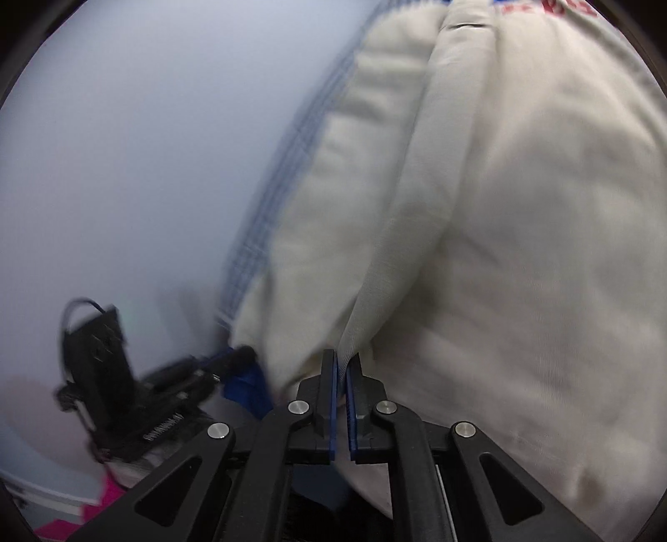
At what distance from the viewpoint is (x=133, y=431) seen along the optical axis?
0.113 metres

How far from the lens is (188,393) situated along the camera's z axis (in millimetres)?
157

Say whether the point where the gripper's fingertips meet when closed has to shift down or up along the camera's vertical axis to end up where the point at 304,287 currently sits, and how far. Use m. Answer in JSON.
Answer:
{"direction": "up", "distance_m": 0.039}

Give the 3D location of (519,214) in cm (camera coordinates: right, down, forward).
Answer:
(9.9, -4.0, 10.5)

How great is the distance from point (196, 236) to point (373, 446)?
35.8 cm

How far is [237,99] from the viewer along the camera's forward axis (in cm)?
28.2

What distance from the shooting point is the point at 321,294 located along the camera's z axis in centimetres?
16.3

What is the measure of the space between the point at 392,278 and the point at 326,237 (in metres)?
0.068

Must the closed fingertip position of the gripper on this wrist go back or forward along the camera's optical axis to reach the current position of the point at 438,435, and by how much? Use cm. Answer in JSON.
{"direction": "back", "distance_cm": 6.2}

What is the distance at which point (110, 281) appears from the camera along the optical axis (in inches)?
10.48

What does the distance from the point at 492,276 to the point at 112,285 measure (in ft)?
1.376

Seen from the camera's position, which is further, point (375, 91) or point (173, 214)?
point (173, 214)

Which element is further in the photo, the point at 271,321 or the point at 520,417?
the point at 271,321

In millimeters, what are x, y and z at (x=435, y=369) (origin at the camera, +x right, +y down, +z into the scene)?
(57, 42, 127)

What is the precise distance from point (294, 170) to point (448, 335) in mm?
252

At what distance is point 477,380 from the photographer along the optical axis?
110 millimetres

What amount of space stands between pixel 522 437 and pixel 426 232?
0.118 m

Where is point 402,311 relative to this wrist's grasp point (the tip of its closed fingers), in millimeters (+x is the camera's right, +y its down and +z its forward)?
(41, -25, 14)

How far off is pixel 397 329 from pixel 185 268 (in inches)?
12.69

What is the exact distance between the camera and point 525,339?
98mm

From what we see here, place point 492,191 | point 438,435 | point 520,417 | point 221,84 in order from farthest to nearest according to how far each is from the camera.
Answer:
point 221,84 → point 492,191 → point 520,417 → point 438,435

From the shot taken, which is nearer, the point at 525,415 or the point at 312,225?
the point at 525,415

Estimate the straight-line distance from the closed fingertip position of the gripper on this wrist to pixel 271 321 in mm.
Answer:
70

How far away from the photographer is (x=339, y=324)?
0.483 ft

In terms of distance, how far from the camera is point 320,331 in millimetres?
152

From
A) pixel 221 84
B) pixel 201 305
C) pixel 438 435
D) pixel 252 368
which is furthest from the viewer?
pixel 201 305

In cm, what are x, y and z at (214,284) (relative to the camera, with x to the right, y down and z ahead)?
(-18.0, -0.9, 37.8)
